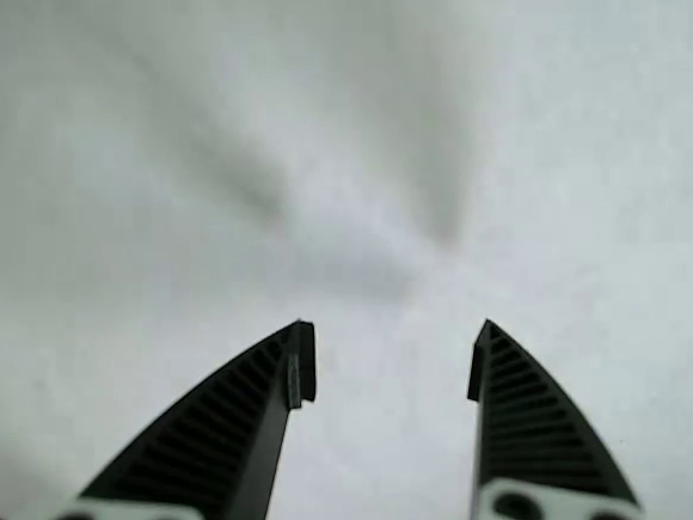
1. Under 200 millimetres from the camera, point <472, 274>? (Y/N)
Y
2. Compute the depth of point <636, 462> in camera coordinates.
18 centimetres
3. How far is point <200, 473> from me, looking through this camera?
9 centimetres
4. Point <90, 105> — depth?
12 centimetres
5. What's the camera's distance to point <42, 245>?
15 centimetres
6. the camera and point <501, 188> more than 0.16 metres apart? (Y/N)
N
